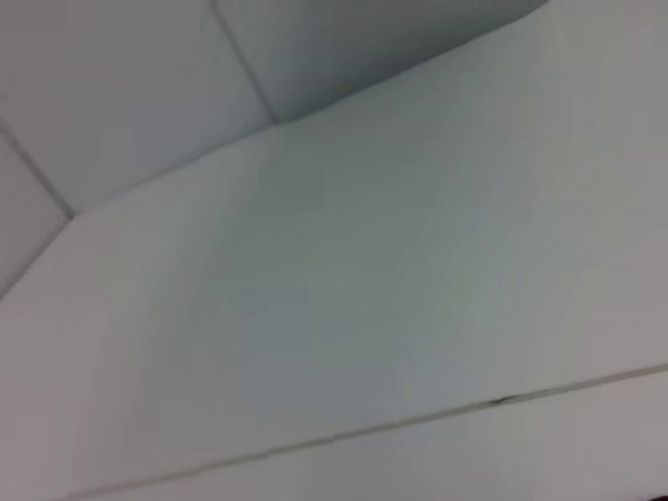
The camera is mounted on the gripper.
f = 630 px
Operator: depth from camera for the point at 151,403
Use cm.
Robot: 49.9cm.
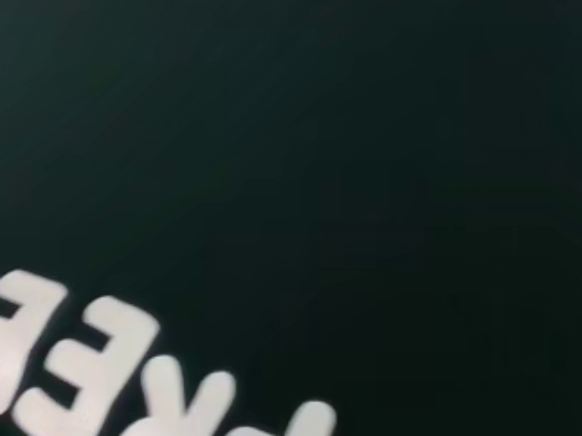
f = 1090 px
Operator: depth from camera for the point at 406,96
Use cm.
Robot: 39.1cm.
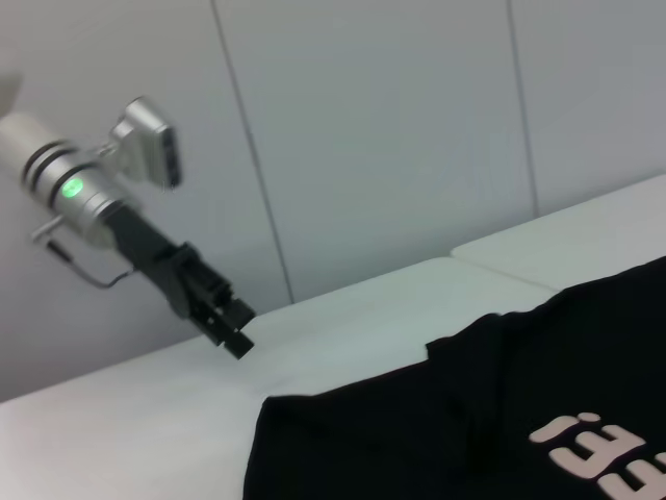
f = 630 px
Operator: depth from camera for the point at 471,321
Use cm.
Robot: 63.2cm.
